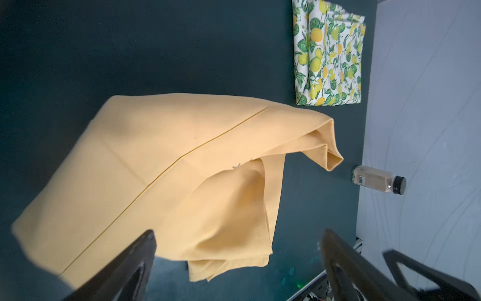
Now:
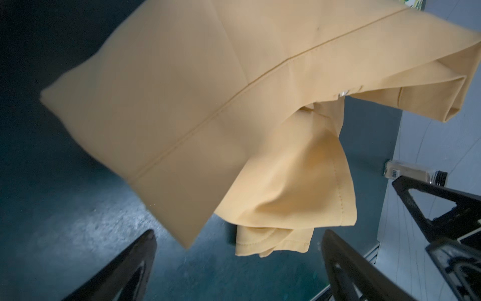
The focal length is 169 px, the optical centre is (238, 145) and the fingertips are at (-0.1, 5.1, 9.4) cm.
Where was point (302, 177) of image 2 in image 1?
[234, 216]
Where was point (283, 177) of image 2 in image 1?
[218, 218]
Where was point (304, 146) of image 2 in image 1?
[237, 188]
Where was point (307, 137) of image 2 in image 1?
[238, 181]
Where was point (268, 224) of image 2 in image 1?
[207, 257]
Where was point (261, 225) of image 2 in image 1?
[202, 258]
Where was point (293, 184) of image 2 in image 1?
[227, 222]
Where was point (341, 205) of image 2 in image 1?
[258, 240]
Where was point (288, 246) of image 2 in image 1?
[246, 263]
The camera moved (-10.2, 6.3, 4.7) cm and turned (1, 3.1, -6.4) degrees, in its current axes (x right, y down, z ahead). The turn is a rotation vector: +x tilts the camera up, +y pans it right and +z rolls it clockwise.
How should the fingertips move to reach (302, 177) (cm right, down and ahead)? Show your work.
Same point in image 1: (234, 216)
Lens distortion: small
With the camera's turn undone = (234, 216) rotated by (-1, -3.1, 6.4) degrees = (217, 218)
Parallax in x = 217 − 302 = -85 px
Pixels from centre = 217 − 238 = -21 px
Depth = (focal length × move right − pixels from centre × move ahead) / parallax = (169 × (-10.2) − (-21) × 4.7) / (-85) = (-1723.8 − (-98.7)) / (-85) = -1625.1 / (-85) = 19.1 cm
Right of the camera ≈ 7.3 cm
Down from the camera ≈ 3.4 cm
Offset = (right, down, depth) − fingertips = (7.3, 3.4, 19.1) − (-0.1, 5.1, 9.4) = (7.4, -1.7, 9.7) cm
Between the fingers? no
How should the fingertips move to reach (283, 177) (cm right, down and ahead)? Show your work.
Same point in image 1: (218, 218)
Lens distortion: small
With the camera's turn undone = (218, 218) rotated by (-1, -3.1, 6.4) degrees = (200, 219)
Parallax in x = 200 − 283 = -83 px
Pixels from centre = 200 − 238 = -38 px
Depth = (focal length × move right − pixels from centre × move ahead) / parallax = (169 × (-10.2) − (-38) × 4.7) / (-83) = (-1723.8 − (-178.6)) / (-83) = -1545.2 / (-83) = 18.6 cm
Right of the camera = (x − centre x) × depth / focal length = (283 − 238) × 18.6 / 169 = 5.0 cm
Down from the camera = (y − centre y) × depth / focal length = (177 − 145) × 18.6 / 169 = 3.5 cm
Offset = (right, down, depth) − fingertips = (5.0, 3.5, 18.6) − (-0.1, 5.1, 9.4) = (5.1, -1.6, 9.2) cm
Between the fingers? no
